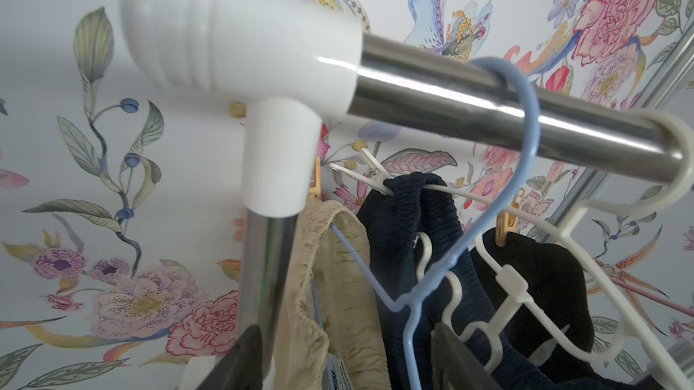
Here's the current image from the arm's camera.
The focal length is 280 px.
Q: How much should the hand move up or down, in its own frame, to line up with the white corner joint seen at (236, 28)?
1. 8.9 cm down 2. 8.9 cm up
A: 2. 8.9 cm up
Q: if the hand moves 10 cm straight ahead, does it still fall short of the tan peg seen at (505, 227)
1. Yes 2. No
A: 1. Yes
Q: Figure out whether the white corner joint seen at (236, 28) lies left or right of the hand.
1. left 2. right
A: 1. left
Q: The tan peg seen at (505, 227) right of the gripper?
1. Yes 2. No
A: 1. Yes
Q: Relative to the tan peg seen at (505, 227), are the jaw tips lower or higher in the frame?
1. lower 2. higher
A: 1. lower
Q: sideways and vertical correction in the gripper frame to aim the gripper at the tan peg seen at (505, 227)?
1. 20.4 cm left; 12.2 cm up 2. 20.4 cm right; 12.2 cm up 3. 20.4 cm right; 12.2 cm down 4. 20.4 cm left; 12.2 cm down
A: 3. 20.4 cm right; 12.2 cm down
